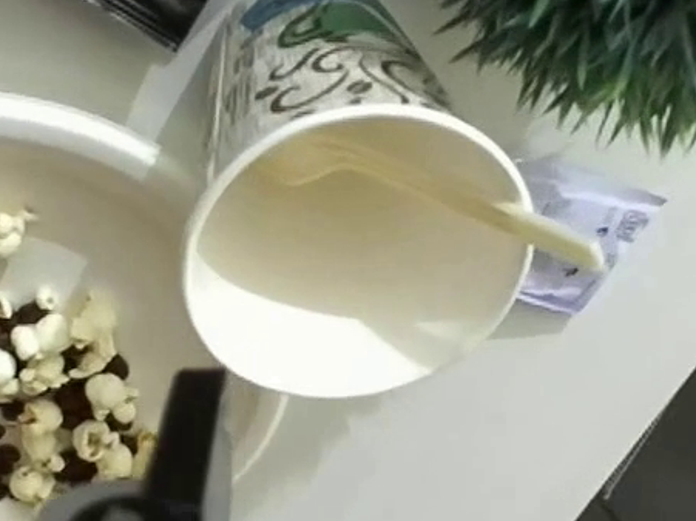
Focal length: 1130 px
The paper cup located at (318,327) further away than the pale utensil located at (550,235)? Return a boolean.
True
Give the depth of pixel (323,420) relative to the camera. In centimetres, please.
Roughly 47 centimetres
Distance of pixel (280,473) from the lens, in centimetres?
Roughly 48 centimetres
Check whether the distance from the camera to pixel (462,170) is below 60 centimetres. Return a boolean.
True
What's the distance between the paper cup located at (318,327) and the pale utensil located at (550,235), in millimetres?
Roughly 75 millimetres
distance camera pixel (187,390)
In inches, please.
Roughly 6 inches
